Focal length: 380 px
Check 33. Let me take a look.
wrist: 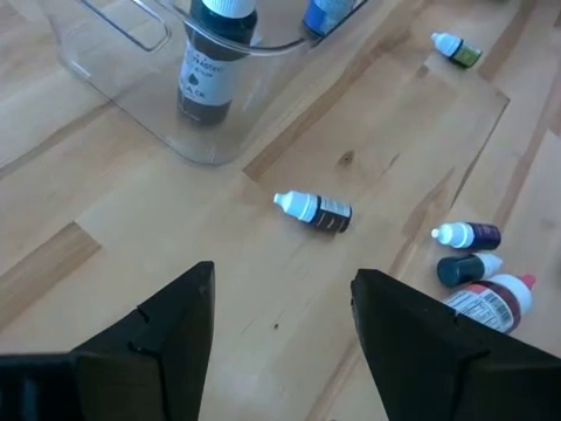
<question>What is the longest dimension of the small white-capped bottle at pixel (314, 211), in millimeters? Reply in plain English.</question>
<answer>Maybe 50 millimetres.</answer>
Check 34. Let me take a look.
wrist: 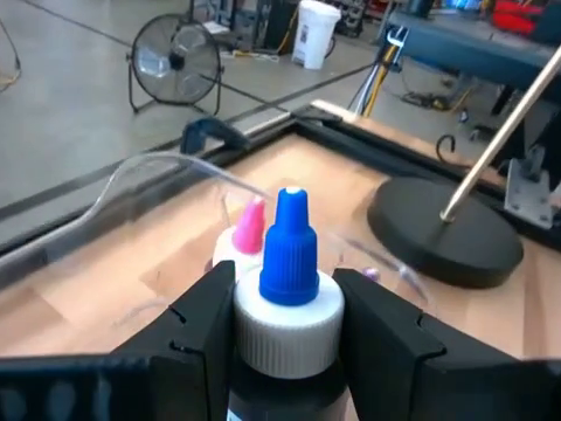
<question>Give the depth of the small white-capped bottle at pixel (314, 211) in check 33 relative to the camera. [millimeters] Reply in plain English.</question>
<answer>234 millimetres from the camera.</answer>
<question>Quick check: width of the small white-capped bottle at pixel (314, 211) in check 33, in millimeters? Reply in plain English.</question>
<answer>Close to 18 millimetres.</answer>
